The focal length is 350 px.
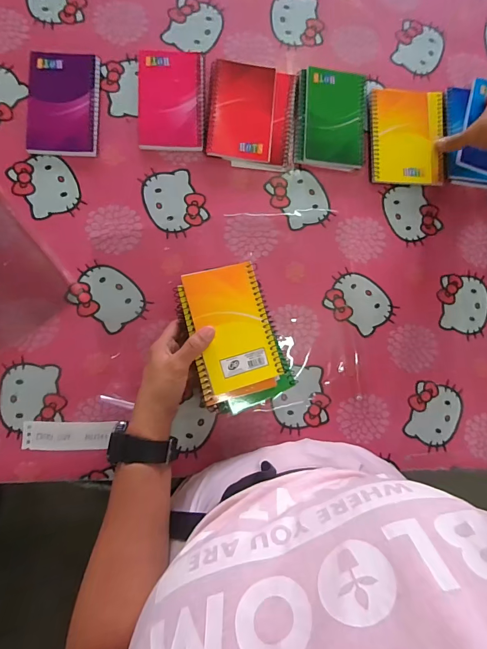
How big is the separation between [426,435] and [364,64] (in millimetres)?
514

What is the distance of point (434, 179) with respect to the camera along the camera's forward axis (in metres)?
0.473

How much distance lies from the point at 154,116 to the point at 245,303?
278 millimetres

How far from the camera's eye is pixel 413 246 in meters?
0.471

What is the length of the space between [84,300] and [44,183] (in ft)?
0.511

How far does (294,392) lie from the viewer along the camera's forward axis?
17.33 inches

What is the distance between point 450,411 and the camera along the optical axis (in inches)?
17.99

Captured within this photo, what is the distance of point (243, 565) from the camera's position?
204mm

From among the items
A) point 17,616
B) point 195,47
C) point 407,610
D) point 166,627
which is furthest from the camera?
point 17,616

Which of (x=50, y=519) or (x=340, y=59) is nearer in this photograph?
(x=340, y=59)

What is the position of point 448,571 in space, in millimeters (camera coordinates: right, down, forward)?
(99, 119, 168)

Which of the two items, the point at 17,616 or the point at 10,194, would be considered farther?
the point at 17,616

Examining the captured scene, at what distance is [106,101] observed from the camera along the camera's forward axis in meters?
0.443

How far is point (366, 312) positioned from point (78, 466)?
0.399 m

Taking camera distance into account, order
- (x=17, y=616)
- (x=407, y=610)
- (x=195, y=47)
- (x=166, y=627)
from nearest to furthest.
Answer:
(x=407, y=610) < (x=166, y=627) < (x=195, y=47) < (x=17, y=616)

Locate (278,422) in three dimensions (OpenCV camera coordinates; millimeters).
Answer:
(43, 122, 435)

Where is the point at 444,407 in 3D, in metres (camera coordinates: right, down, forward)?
(0.264, 0.109, 0.457)

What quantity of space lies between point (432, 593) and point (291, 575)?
0.071m

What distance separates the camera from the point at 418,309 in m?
0.465

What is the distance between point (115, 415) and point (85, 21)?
50.9cm

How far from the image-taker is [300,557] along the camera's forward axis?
201mm

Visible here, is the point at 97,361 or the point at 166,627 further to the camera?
the point at 97,361

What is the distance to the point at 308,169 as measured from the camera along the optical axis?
461 mm
